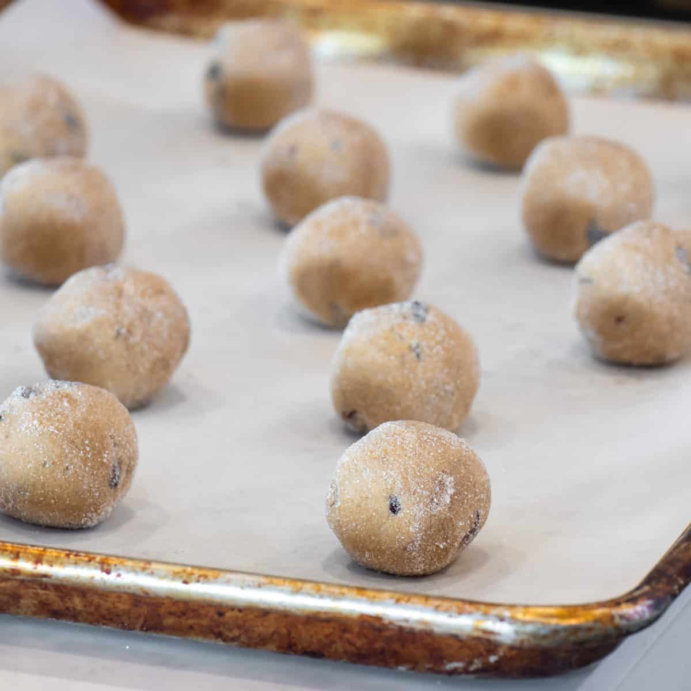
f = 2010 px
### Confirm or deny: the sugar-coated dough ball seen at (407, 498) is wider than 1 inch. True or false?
true

